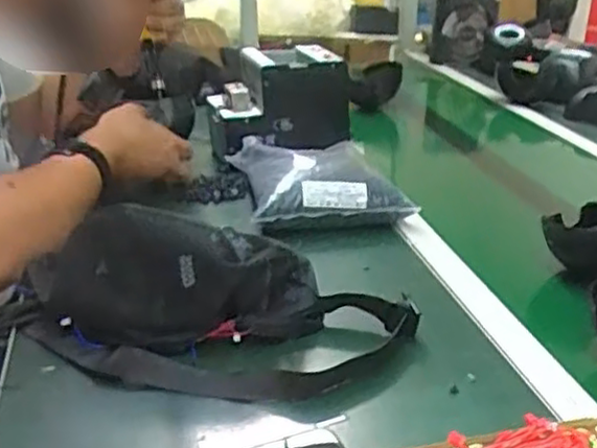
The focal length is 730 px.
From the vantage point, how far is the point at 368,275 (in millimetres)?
754

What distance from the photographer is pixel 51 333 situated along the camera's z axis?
64.7 centimetres

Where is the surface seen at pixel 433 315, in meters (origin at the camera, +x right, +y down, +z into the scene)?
(0.118, 0.080, 0.626)

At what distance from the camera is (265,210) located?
0.825m

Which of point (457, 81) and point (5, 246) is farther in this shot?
point (457, 81)

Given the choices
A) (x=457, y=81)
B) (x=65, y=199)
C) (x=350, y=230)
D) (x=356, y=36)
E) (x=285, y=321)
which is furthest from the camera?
(x=356, y=36)

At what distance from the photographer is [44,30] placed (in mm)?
1264

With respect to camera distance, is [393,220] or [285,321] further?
[393,220]

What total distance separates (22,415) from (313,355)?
0.224 meters

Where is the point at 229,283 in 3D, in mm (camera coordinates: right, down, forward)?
(-54, 50, 614)

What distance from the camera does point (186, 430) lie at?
1.736 feet

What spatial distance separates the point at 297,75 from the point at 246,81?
0.071 m

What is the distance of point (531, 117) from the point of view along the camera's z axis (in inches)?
56.24

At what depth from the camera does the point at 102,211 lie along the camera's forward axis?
658 mm

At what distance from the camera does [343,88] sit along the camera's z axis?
109.7 centimetres

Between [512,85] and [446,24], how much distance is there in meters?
0.400

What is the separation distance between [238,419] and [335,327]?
141mm

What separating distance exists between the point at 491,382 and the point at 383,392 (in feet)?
0.290

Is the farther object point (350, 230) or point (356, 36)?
point (356, 36)

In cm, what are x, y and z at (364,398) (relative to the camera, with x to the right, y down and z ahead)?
(5.1, 13.4, 55.3)

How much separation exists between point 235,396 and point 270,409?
1.19 inches

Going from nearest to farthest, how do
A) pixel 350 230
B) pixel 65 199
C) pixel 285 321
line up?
pixel 285 321 → pixel 65 199 → pixel 350 230

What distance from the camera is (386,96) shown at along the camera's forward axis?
1.352 metres
